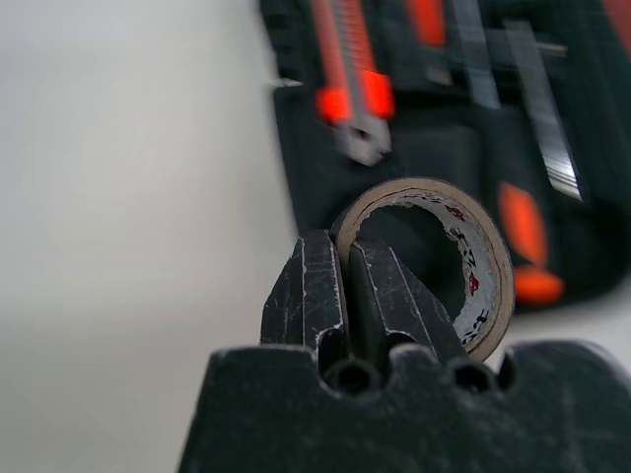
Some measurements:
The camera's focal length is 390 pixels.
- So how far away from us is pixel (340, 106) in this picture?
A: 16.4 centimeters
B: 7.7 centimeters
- A
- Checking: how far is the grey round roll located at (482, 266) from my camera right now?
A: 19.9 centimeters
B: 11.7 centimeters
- B
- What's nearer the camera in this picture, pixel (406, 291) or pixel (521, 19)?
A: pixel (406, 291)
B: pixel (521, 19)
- A
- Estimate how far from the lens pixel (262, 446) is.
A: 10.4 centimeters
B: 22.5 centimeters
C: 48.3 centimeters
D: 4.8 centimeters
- D
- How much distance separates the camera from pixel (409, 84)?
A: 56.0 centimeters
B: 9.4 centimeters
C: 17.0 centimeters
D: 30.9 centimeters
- C
